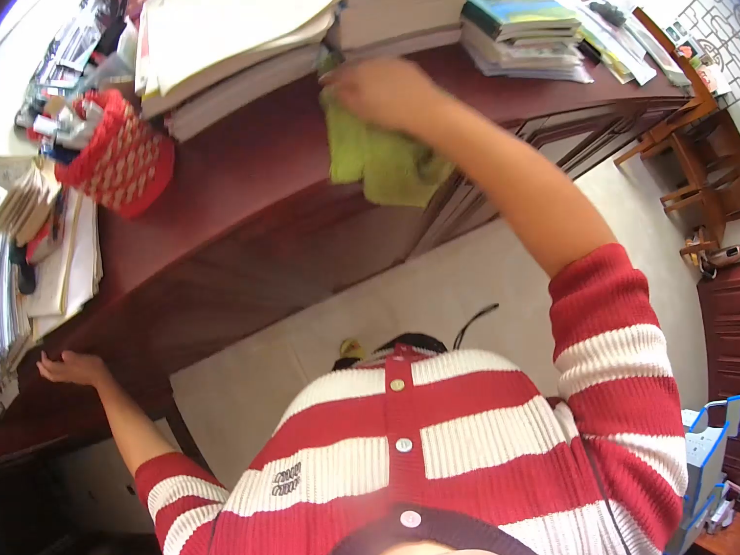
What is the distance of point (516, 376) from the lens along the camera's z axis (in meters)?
0.243

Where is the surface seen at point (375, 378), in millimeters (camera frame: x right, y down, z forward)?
(5, 98, 280)

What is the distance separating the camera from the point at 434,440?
20.4cm

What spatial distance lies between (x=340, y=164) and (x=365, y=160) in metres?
0.025

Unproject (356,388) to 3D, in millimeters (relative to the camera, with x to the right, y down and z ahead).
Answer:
(-14, 104, 270)

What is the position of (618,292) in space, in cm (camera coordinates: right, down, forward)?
(18.6, 0.9, 16.9)

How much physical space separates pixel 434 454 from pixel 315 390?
137 millimetres

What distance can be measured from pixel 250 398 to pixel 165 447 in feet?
3.258

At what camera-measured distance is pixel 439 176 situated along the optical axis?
342mm

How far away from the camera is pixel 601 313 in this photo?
0.176m

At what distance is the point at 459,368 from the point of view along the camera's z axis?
266 millimetres

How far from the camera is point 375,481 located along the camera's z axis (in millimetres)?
180

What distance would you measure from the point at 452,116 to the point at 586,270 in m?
0.169

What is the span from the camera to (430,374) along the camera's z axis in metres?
0.270

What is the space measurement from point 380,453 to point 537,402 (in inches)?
5.08

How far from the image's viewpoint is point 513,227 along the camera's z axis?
243 mm

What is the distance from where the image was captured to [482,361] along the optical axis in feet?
0.870
